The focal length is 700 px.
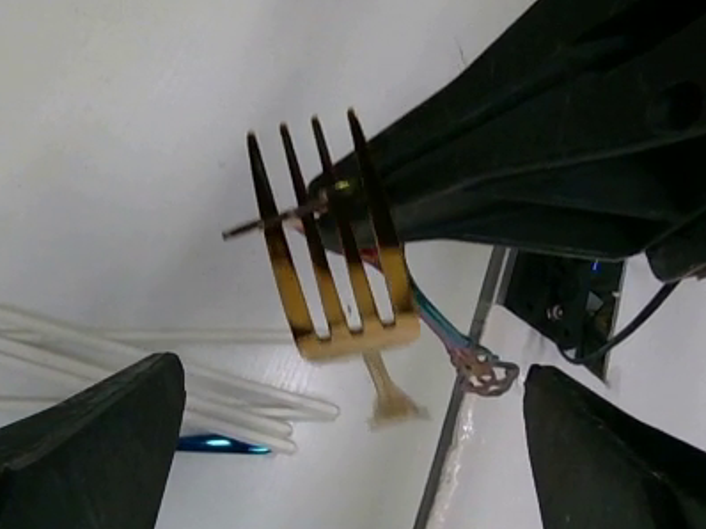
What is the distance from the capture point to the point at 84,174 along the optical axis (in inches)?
13.95

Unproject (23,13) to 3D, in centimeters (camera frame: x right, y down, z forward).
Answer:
(-16.5, -12.6, 35.9)

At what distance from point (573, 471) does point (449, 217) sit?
0.07 meters

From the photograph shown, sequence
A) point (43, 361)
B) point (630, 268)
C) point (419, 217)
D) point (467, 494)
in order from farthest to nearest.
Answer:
point (630, 268) > point (467, 494) > point (43, 361) > point (419, 217)

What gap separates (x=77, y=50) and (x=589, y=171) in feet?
1.02

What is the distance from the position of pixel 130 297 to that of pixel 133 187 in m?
0.06

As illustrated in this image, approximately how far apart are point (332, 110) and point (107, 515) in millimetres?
368

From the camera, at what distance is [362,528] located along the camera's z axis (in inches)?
15.26

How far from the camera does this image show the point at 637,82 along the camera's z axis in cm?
11.5

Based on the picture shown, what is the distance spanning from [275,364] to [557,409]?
0.28 m

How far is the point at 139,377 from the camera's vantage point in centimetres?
13.0

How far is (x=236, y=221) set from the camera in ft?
1.29

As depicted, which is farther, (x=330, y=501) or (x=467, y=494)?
(x=467, y=494)

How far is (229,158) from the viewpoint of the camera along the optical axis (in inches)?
15.83

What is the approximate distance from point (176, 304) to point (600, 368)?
335 millimetres

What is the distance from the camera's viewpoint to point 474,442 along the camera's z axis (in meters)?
0.44

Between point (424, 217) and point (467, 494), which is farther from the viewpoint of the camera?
point (467, 494)

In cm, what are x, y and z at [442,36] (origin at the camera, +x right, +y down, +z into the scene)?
(6.7, -17.0, 52.8)

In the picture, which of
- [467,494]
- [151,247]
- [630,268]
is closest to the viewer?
[151,247]

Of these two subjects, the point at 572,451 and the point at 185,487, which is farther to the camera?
the point at 185,487

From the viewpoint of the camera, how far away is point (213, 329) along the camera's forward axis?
0.37 meters

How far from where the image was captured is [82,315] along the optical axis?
33.7cm

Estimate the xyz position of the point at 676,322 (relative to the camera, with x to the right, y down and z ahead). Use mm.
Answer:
(286, 51, 602)
